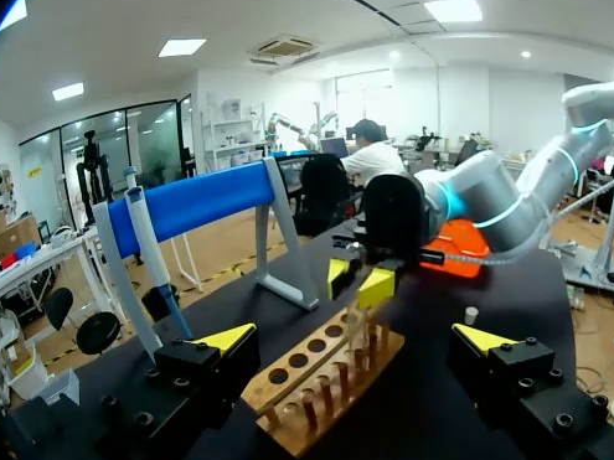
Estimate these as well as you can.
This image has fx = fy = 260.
Report the depth value at pixel x=295, y=45. Measure in centimeters. A rough figure will do. Approx. 346 centimetres.
Give the range difference of pixel x=489, y=67 relative to pixel x=357, y=27. Measure in centimeters. A rough figure will do. Approx. 48 centimetres.
I want to know how far pixel x=179, y=91 is from the camera. Measure in centimeters. A rough figure will do. Approx. 467 centimetres.
From the camera, how far is pixel x=429, y=125? Measure in centimeters. A rough figure will do. Approx. 465 centimetres.
Of the two, pixel x=409, y=139 and pixel x=282, y=249, which is closest to the camera? Pixel x=282, y=249.
What is the true 3D distance from pixel x=179, y=91 to pixel x=357, y=27? Measure in centimeters. A rough figure will do. Approx. 392 centimetres.
